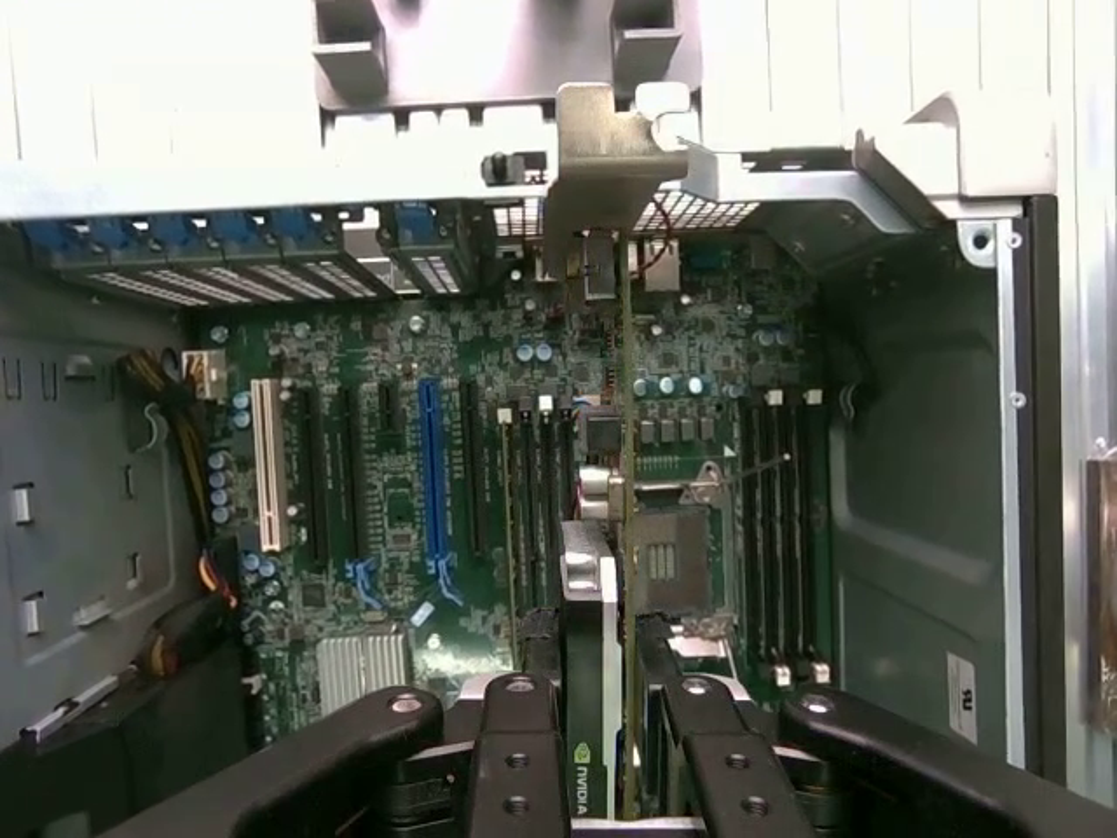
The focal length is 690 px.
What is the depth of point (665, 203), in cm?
26.7
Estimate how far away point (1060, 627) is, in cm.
21.7
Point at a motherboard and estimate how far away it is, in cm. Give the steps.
Location: (402, 446)
Edge pixels: (214, 516), (824, 458)
Span in the image = √((824 - 214)² + (516 - 458)²) = 613 px
Actual span ≈ 31.4 cm
Distance = focal length · actual span / span in the image = 690 · 31.4 / 613 = 35.3 cm
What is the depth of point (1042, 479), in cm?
21.5
